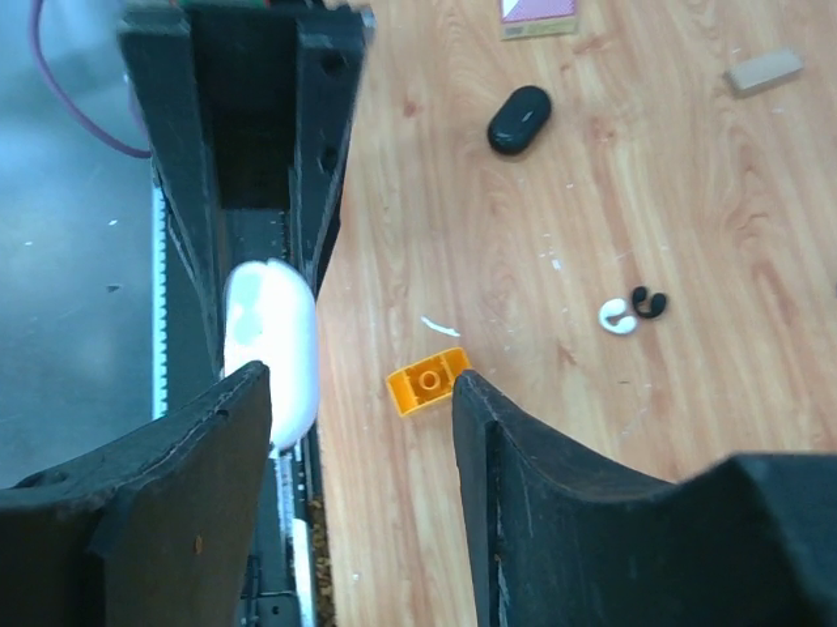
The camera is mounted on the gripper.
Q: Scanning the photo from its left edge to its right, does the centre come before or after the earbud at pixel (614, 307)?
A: before
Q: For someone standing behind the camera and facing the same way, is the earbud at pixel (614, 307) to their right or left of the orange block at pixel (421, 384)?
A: right
